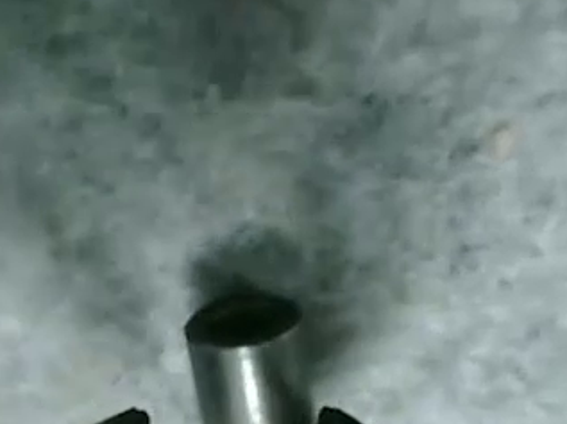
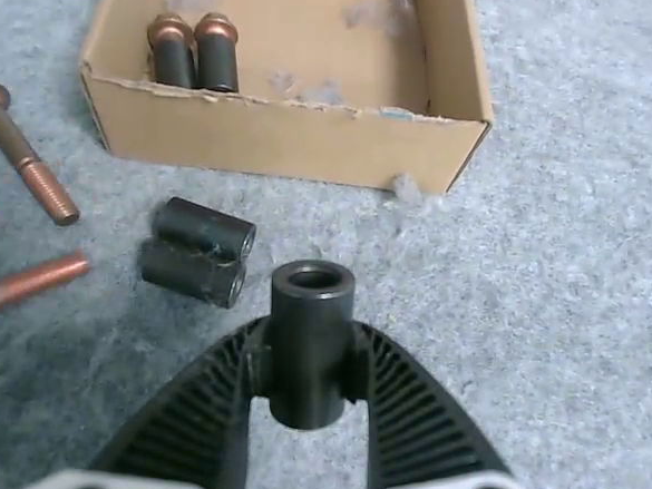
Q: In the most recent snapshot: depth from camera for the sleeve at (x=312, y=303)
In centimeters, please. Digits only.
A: 10.6
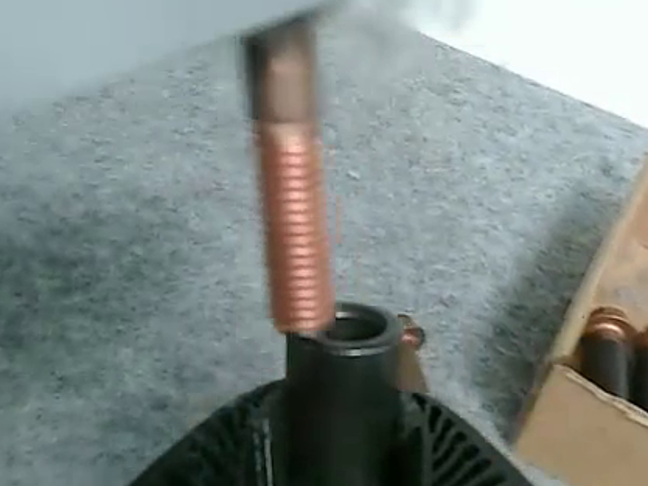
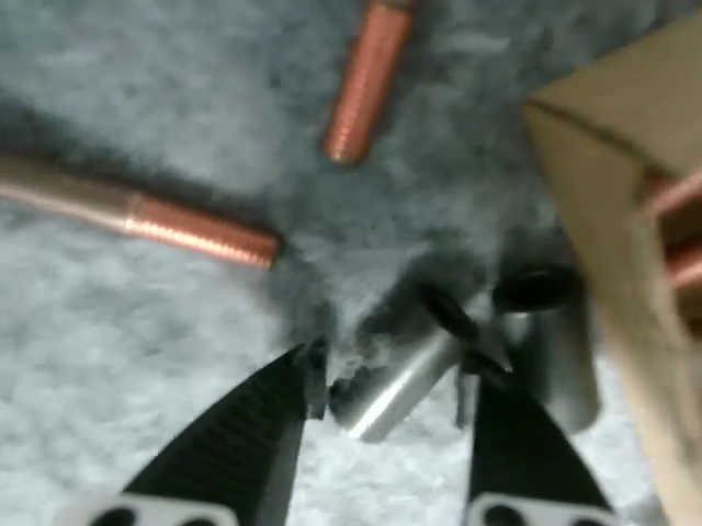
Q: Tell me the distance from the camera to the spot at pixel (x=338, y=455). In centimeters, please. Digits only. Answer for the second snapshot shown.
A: 16.9
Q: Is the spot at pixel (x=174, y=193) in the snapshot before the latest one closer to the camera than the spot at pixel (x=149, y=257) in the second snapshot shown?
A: No.
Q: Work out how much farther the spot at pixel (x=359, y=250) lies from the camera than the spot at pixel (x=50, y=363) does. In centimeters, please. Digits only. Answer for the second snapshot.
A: 4.2
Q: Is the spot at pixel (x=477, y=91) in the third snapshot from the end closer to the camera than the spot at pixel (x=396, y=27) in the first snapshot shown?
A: No.
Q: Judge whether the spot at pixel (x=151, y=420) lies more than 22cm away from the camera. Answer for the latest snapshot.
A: No.
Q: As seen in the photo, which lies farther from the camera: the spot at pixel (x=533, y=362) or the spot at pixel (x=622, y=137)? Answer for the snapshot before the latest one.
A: spot at pixel (x=622, y=137)
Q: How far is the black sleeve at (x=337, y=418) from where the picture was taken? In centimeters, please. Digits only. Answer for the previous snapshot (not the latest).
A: 10.5
